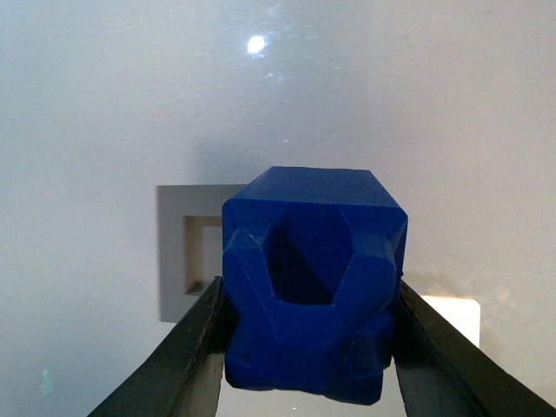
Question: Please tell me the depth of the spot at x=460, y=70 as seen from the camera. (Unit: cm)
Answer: 23.3 centimeters

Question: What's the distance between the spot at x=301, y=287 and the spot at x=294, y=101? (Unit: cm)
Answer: 19.9 centimeters

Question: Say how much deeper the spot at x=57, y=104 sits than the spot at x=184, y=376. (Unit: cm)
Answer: 24.7 centimeters

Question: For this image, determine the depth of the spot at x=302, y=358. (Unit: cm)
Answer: 7.0 centimeters

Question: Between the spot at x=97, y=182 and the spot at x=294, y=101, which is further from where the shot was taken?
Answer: the spot at x=97, y=182

